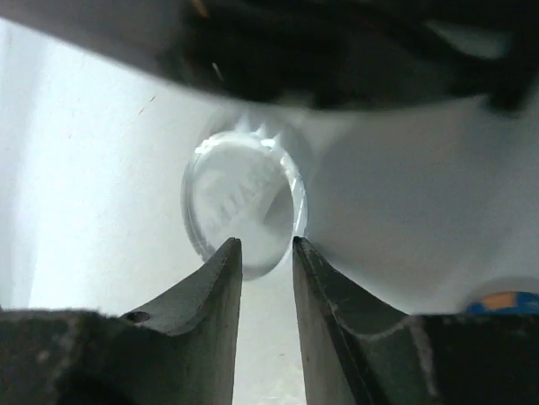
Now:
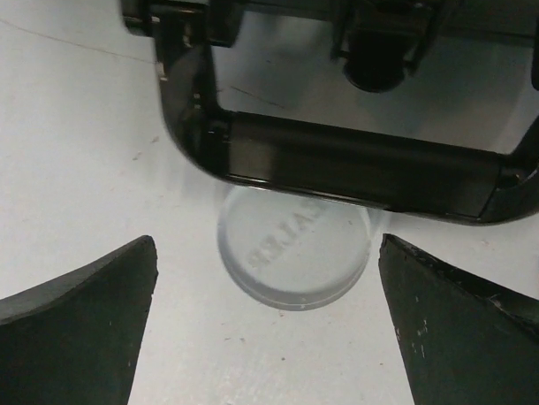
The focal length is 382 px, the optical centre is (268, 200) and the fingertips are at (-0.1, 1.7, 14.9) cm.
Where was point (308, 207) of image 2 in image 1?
[251, 181]
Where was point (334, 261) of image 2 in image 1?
[265, 240]
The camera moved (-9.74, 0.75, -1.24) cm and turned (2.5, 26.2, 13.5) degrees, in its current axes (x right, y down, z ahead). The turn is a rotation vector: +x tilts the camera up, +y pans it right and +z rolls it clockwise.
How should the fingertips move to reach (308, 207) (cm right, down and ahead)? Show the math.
In image 1: (251, 181)
Lens distortion: small
Corrected for the turn = (251, 181) rotated by (-2.5, -26.2, -13.5) degrees = (58, 224)
Shift in x = 58 - 308 = -250 px
Pixels from centre = 58 - 268 = -210 px
Depth = (focal length × move right - pixels from centre × move ahead) / shift = (382 × (-9.74) - (-210) × (-1.24)) / (-250) = (-3720.68 - 260.4) / (-250) = -3981.08 / (-250) = 15.9 cm
Right of the camera = (x - centre x) × depth / focal length = (308 - 268) × 15.9 / 382 = 1.7 cm
Down from the camera = (y - centre y) × depth / focal length = (207 - 200) × 15.9 / 382 = 0.3 cm
Offset = (right, down, depth) - fingertips = (1.7, 0.3, 15.9) - (-0.1, 1.7, 14.9) = (1.8, -1.4, 1.0) cm
Would closing now pinch that exact spot? no
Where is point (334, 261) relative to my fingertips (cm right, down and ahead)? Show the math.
In image 1: (265, 240)
Lens distortion: small
Corrected for the turn = (265, 240) rotated by (-2.5, -26.2, -13.5) degrees = (91, 285)
Shift in x = 91 - 334 = -243 px
Pixels from centre = 91 - 268 = -177 px
Depth = (focal length × move right - pixels from centre × move ahead) / shift = (382 × (-9.74) - (-177) × (-1.24)) / (-243) = (-3720.68 - 219.48) / (-243) = -3940.16 / (-243) = 16.2 cm
Right of the camera = (x - centre x) × depth / focal length = (334 - 268) × 16.2 / 382 = 2.8 cm
Down from the camera = (y - centre y) × depth / focal length = (261 - 200) × 16.2 / 382 = 2.6 cm
Offset = (right, down, depth) - fingertips = (2.8, 2.6, 16.2) - (-0.1, 1.7, 14.9) = (2.9, 0.9, 1.3) cm
Would closing now pinch that exact spot? maybe
